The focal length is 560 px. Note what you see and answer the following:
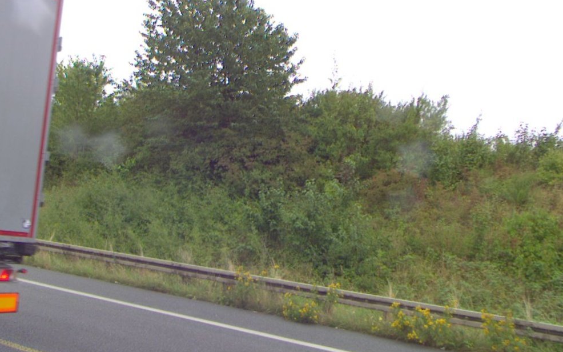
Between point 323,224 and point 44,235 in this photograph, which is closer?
point 44,235

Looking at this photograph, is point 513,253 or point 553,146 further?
point 553,146

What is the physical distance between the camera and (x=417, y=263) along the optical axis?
56.0 ft

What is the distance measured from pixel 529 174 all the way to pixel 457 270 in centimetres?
548

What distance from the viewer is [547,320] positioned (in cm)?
1168

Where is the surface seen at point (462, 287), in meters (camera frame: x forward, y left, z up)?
(15.41, -4.69, -2.83)

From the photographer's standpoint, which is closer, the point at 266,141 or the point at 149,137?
the point at 266,141

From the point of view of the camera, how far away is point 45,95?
567cm

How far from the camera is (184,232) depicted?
18.9 meters

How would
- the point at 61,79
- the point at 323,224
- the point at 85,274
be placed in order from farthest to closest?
the point at 323,224 → the point at 85,274 → the point at 61,79

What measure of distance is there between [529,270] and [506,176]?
5.15 meters

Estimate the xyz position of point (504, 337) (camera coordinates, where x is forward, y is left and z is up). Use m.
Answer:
(10.64, -3.98, -2.83)

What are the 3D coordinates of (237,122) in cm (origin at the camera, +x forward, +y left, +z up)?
(2341, 184, 210)

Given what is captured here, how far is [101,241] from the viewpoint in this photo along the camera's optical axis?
58.6 feet

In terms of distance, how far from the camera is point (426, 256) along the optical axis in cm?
1746

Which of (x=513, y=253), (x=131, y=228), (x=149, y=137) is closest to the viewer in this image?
(x=513, y=253)

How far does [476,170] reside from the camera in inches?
806

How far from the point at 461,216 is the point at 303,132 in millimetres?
6835

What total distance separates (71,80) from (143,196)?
48.2 ft

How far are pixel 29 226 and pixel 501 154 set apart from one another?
19.4 metres

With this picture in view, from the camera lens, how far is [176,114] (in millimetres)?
23070

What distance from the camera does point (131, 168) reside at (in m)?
22.5

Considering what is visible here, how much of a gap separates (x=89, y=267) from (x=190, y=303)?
446 cm
